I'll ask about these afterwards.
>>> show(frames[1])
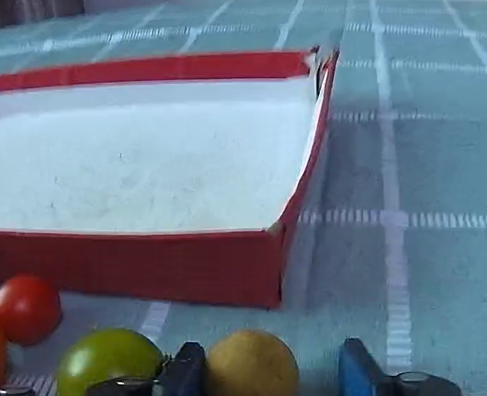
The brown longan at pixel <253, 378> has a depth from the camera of 13 cm.
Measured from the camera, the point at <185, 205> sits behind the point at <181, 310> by 6 cm.
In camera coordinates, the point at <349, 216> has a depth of 24 cm.
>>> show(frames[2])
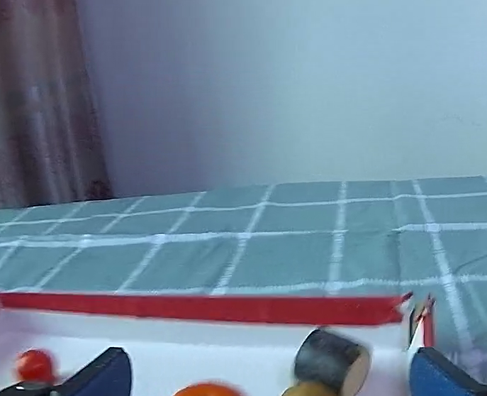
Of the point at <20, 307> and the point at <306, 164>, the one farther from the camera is the point at <306, 164>.
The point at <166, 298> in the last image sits 35 cm from the camera.
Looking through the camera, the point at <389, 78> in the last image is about 108 cm away.
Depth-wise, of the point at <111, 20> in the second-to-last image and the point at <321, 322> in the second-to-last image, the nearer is the point at <321, 322> in the second-to-last image.
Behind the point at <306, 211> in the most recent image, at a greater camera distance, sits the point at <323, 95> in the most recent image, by 57 cm.
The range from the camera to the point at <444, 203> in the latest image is 54 cm.
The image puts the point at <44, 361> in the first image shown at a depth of 18 cm.
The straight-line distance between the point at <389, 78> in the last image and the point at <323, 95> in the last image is 16 cm.
